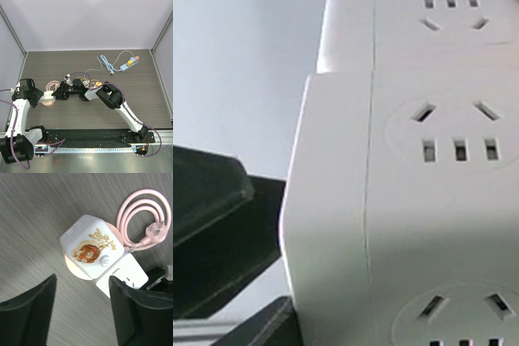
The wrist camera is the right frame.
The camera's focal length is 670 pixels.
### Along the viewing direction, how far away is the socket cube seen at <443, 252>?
Estimated at 4.8 inches.

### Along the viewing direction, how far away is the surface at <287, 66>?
Estimated at 20.9 inches.

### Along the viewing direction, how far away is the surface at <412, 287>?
Estimated at 5.0 inches.

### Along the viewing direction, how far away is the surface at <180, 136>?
Estimated at 22.9 inches.

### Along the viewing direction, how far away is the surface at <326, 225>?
Estimated at 4.8 inches.

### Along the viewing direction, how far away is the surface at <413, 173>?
Estimated at 5.1 inches.

